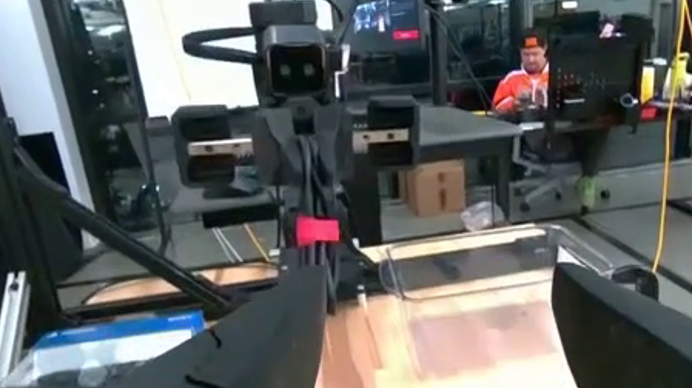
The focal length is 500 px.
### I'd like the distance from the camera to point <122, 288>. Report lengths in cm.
81.0 centimeters

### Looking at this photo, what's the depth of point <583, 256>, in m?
0.560 meters

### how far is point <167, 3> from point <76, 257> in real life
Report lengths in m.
1.633 meters

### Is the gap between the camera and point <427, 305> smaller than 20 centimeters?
No

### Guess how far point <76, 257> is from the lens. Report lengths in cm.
323.8 centimeters

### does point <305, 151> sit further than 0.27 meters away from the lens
Yes

